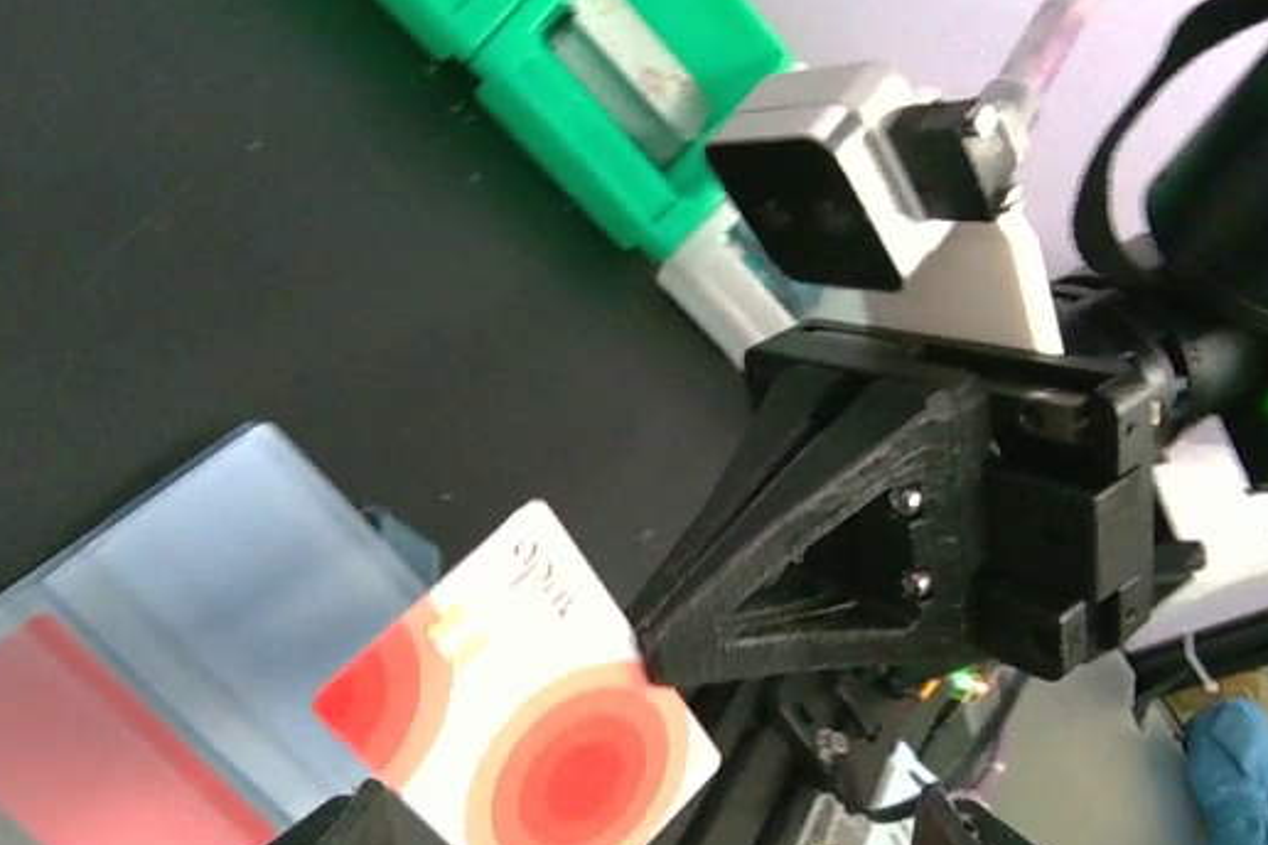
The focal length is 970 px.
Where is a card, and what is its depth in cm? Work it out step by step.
Pixel: (507, 708)
Edges: (428, 825), (630, 631)
Span in pixels = sqrt((630 - 428)^2 + (825 - 631)^2) = 280 px
True span: about 5.2 cm
Depth = focal length * true span / span in pixels = 970 * 5.2 / 280 = 18.0 cm
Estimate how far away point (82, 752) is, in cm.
21.3
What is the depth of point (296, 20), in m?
0.379
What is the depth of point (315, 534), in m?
0.267
